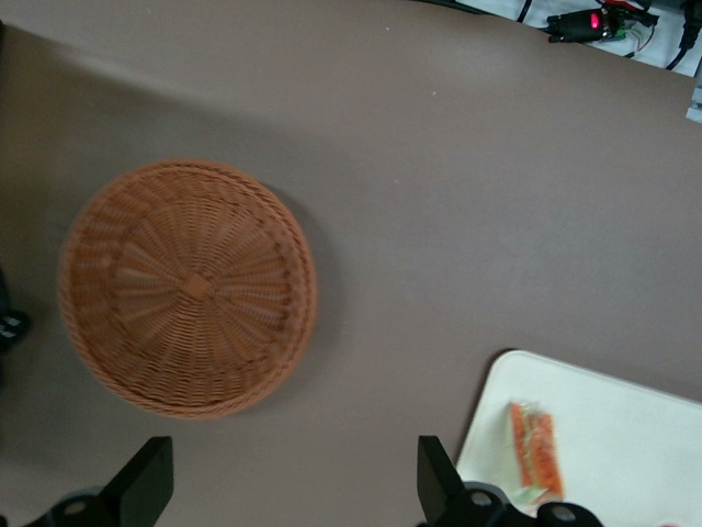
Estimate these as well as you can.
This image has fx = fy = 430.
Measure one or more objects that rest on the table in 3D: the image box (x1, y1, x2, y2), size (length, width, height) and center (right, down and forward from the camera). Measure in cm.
brown wicker basket: [59, 159, 317, 418]; [28.4, 28.2, 5.5]; [-18.5, 3.0, 50.2] cm

